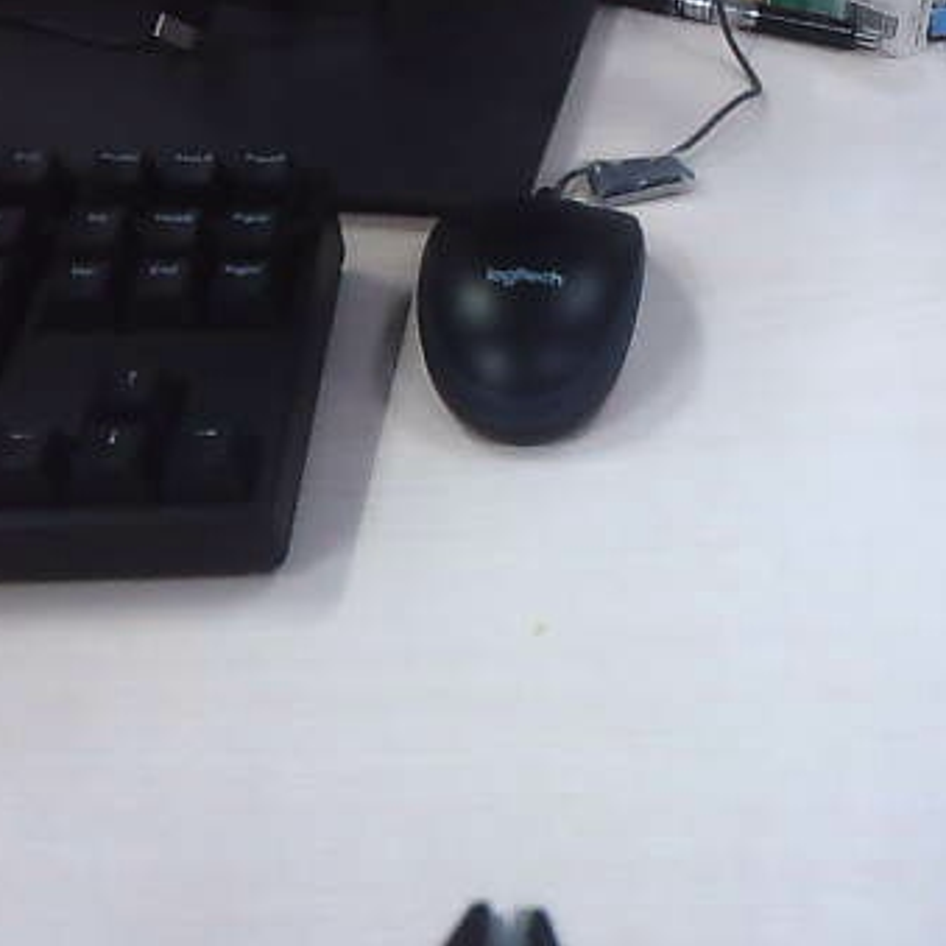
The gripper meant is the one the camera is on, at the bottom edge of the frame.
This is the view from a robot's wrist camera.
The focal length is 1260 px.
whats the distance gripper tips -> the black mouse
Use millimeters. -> Close to 240 mm.
